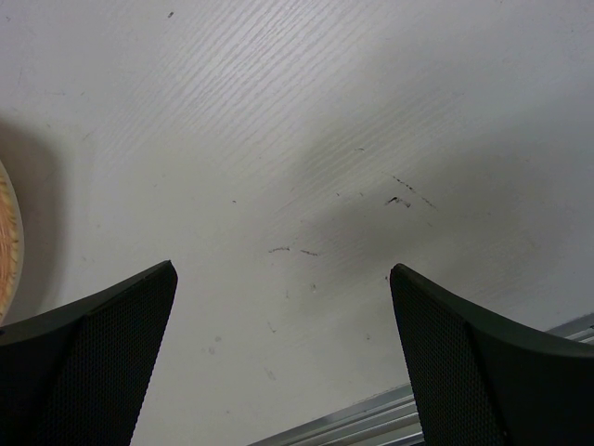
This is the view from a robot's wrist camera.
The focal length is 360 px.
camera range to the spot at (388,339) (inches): 10.2
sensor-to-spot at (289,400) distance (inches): 11.9
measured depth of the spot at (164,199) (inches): 10.2
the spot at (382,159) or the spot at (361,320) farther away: spot at (361,320)
